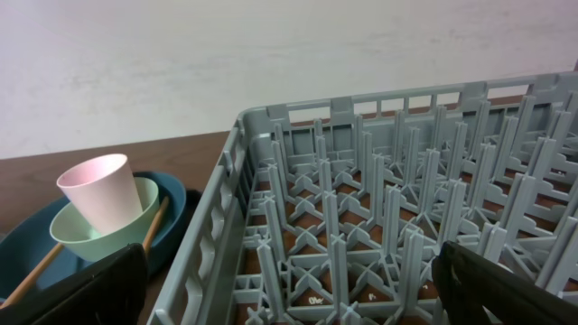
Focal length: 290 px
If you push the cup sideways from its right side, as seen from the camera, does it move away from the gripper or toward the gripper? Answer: Away from the gripper.
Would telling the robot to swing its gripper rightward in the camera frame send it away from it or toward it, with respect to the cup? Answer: Away from it.
